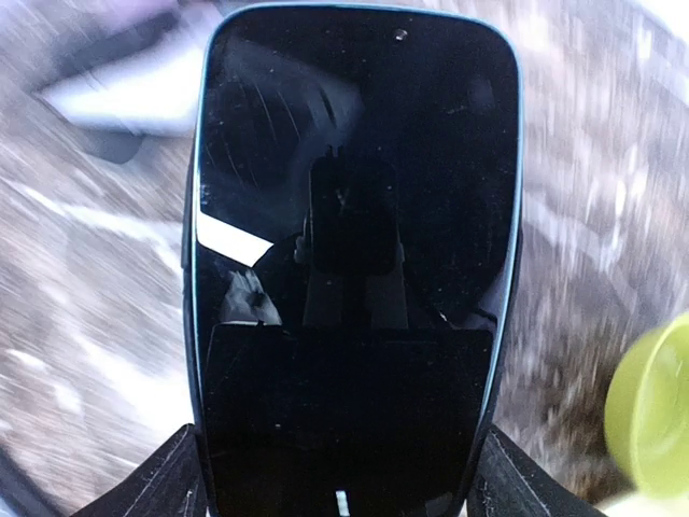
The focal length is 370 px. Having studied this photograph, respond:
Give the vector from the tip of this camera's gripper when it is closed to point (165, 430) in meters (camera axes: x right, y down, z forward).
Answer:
(-0.108, 0.056, 0.107)

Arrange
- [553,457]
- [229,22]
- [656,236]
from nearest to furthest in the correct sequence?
[229,22] < [553,457] < [656,236]

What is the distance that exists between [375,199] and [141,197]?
0.746 ft

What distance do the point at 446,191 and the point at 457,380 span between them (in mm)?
43

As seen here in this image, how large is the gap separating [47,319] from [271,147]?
265 mm

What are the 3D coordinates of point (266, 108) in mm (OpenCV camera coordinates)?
(-14, -32, 73)

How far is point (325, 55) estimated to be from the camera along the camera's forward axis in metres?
0.071

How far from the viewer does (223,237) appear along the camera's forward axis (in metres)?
0.077

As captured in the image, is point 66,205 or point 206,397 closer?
point 206,397

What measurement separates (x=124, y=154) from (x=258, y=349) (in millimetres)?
253

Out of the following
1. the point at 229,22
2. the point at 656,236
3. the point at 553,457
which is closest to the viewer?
the point at 229,22

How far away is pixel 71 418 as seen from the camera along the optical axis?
0.203 metres

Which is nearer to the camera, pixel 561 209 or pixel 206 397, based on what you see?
pixel 206 397

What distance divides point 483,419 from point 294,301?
2.17 inches

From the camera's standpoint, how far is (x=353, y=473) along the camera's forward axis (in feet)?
0.272

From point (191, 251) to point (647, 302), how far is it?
295mm

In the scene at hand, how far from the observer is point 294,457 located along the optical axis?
0.272 ft

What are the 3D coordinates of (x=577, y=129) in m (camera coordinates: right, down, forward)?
(0.197, -0.105, 0.243)

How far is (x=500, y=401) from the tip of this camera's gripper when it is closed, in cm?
14.7

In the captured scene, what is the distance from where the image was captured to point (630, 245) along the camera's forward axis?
21.7 centimetres

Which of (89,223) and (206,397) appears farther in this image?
(89,223)

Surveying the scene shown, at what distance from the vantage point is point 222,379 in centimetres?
8.1

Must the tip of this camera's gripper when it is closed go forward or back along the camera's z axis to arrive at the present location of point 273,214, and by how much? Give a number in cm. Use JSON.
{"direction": "back", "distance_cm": 1.7}

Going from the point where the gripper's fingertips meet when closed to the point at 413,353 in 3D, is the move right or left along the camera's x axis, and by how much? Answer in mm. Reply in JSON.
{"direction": "right", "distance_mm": 17}

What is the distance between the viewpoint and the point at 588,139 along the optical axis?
24.1 cm

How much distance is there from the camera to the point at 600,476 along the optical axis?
17.6 centimetres

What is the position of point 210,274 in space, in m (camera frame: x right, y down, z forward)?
(-0.027, 0.003, 0.078)
